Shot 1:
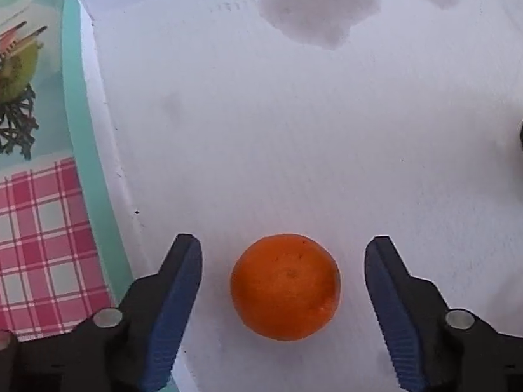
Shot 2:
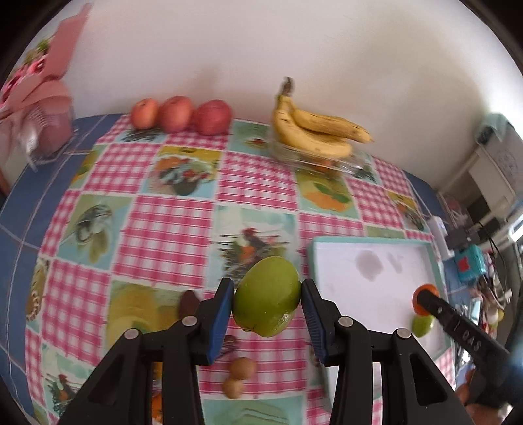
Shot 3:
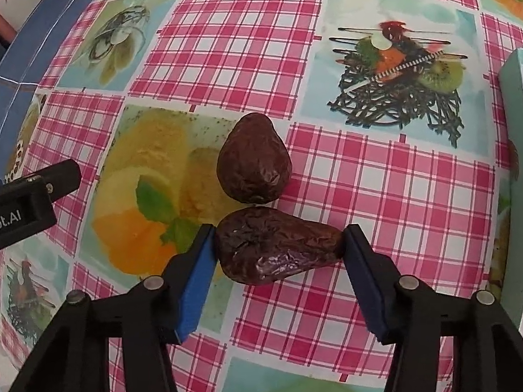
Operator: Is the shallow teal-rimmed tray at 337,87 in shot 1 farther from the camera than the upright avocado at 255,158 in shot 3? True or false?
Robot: True.
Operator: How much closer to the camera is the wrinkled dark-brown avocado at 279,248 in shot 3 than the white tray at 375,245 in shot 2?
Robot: 7.6 inches.
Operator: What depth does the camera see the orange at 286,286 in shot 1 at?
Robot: Approximately 4.5 inches.
